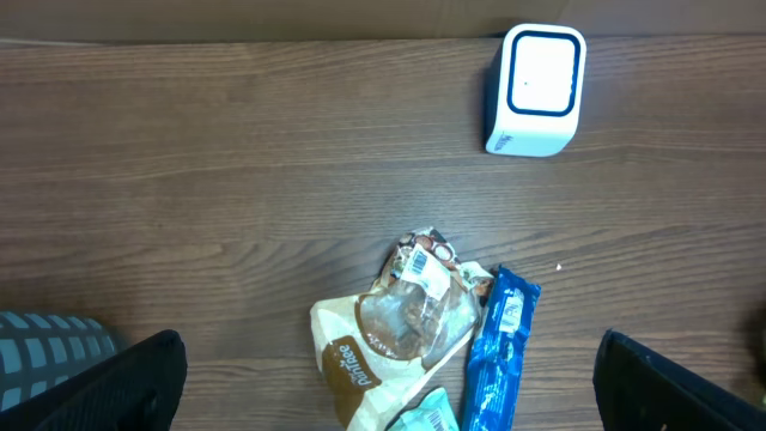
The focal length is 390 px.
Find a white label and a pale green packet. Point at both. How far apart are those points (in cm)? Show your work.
White label: at (424, 273), depth ≈ 40.2 cm
Pale green packet: at (432, 411), depth ≈ 39.1 cm
Difference across the image ≈ 13.8 cm
Depth difference = 40.2 − 39.1 = 1.1 cm
Straight-line distance = √(difference across the image² + depth difference²) = √(13.8² + 1.1²) = 13.8 cm
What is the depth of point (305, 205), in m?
0.448
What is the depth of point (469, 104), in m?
0.482
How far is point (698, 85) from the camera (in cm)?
49.9
